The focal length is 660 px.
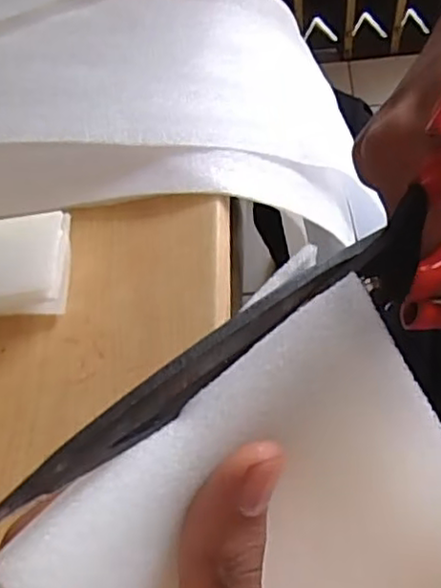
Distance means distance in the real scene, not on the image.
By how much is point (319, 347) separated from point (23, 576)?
0.08 meters

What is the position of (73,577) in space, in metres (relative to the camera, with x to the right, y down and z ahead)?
(-0.028, 0.054, 0.136)

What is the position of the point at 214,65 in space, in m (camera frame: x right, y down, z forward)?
(-0.004, -0.152, 0.425)

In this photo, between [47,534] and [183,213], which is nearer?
[47,534]

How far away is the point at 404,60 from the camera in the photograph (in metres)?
1.37

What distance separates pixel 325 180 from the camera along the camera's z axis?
0.46 meters

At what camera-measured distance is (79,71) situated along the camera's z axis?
400 millimetres

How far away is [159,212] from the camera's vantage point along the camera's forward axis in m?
0.39

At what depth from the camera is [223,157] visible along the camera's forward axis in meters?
0.40

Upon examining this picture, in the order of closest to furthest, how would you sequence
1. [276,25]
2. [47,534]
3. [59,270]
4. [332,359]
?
[47,534] < [332,359] < [59,270] < [276,25]

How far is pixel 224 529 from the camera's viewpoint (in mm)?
147

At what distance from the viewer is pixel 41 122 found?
375 mm

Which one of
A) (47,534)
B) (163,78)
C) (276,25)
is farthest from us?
(276,25)

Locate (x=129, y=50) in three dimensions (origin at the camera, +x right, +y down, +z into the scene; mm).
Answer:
(-58, -157, 414)

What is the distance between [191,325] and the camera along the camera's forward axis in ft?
1.20

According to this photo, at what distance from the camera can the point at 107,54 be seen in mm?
410

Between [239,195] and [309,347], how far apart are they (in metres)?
0.26

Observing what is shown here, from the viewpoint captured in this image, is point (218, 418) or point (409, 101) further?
point (409, 101)

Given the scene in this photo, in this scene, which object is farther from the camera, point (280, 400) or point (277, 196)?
point (277, 196)

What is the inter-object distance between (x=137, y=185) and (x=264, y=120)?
96mm

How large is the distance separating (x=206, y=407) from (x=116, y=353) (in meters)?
0.22

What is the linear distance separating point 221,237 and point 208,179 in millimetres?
38

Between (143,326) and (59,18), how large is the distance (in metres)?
0.20
